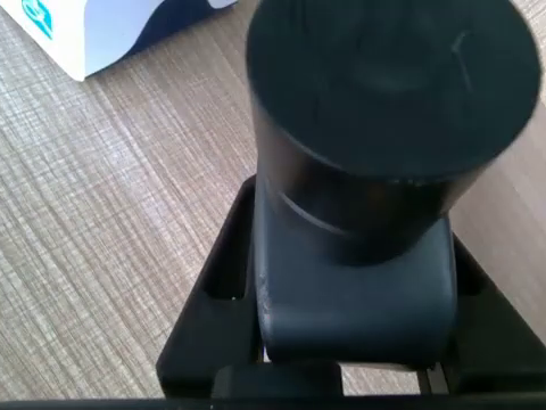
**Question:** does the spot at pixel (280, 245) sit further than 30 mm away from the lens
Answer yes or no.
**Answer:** yes

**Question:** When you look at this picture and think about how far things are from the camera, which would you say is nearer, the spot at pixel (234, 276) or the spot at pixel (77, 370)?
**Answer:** the spot at pixel (234, 276)

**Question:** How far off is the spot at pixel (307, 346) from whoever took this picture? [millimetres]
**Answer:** 70 mm

